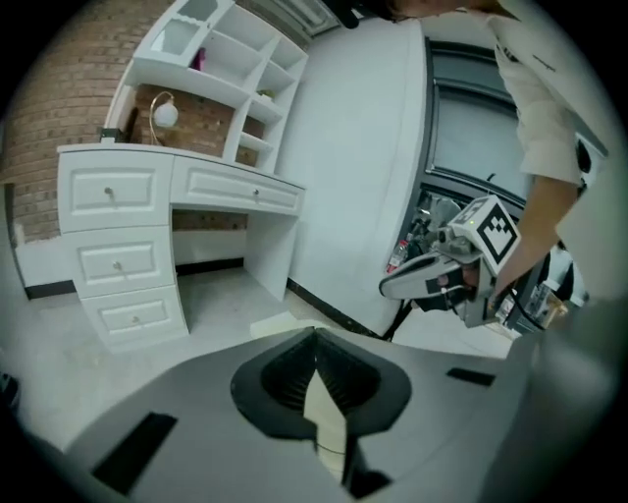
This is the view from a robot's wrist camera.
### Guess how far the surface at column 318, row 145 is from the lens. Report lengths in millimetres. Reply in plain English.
884 millimeters, roughly.

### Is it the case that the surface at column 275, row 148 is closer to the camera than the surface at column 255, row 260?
Yes.

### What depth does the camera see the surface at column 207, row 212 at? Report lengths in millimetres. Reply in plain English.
The surface at column 207, row 212 sits about 963 millimeters away.

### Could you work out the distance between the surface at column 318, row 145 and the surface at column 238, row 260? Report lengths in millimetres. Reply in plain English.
About 1149 millimeters, straight-line.

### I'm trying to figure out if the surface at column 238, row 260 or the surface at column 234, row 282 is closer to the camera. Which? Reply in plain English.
Pretty sure it's the surface at column 234, row 282.

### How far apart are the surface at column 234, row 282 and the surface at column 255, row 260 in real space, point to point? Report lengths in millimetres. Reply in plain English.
About 242 millimeters, straight-line.

